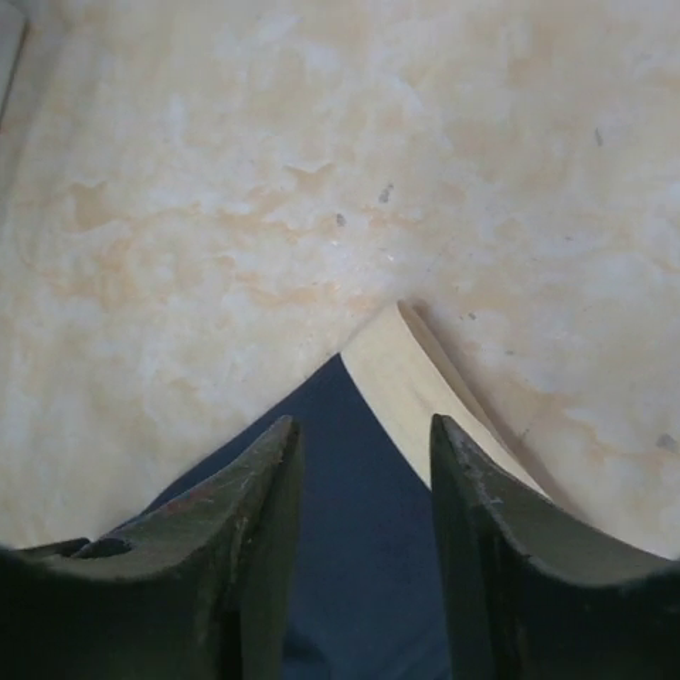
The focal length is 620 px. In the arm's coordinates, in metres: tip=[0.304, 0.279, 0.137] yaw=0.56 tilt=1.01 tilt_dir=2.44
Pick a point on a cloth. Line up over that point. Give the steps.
Cloth: pixel (363, 609)
Spot straight below the gripper: (490, 412)
Error right in the image ≈ -0.055 m
Error up in the image ≈ -0.086 m
Image right, in the arm's axes = (cos(yaw), sin(yaw)) = (cos(0.56), sin(0.56)) = (0.847, 0.531)
Image up, in the arm's axes = (-sin(yaw), cos(yaw)) = (-0.531, 0.847)
Move = error right * image right + error up * image up = -0.055 * (0.847, 0.531) + (-0.086) * (-0.531, 0.847) = (-0.001, -0.102) m
Goal = tip + move = (0.304, 0.279) + (-0.001, -0.102) = (0.303, 0.177) m
Distance to move = sqrt((-0.001)^2 + (-0.102)^2) = 0.102 m
Lined up before moving (within 0.02 m)? 0.102 >= 0.02, so no
